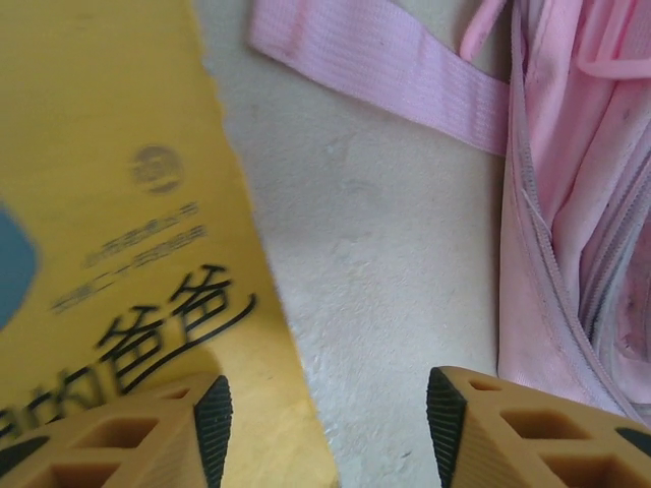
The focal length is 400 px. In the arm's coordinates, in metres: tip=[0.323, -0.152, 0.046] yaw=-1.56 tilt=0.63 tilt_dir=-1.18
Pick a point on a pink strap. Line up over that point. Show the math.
Pink strap: pixel (387, 61)
Going straight down, the gripper lands at: (267, 337)
Offset right in the picture ≈ 0.039 m
Offset up in the picture ≈ 0.081 m
Picture right, in the arm's axes = (cos(yaw), sin(yaw)) = (cos(-1.56), sin(-1.56)) = (0.011, -1.000)
Picture up, in the arm's axes = (-sin(yaw), cos(yaw)) = (1.000, 0.011)
Move = offset right × picture right + offset up × picture up = 0.039 × (0.011, -1.000) + 0.081 × (1.000, 0.011) = (0.081, -0.038) m
Target = tip + move = (0.323, -0.152) + (0.081, -0.038) = (0.404, -0.190) m
Length of the move = √(0.081² + (-0.038)²) = 0.089 m
Lined up to begin with (within 0.02 m)? 0.089 ≥ 0.02, so no
